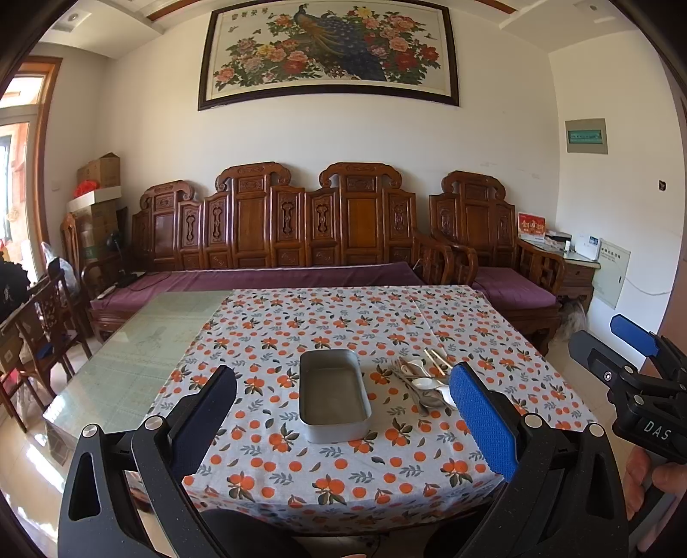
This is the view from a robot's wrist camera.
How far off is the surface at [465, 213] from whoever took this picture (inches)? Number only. 63.2
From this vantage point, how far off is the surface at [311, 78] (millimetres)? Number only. 1299
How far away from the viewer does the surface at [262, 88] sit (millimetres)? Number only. 1306
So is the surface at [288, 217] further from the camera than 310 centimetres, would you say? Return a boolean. false
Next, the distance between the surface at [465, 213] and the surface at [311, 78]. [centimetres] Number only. 138.3
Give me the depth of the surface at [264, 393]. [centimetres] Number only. 51.2
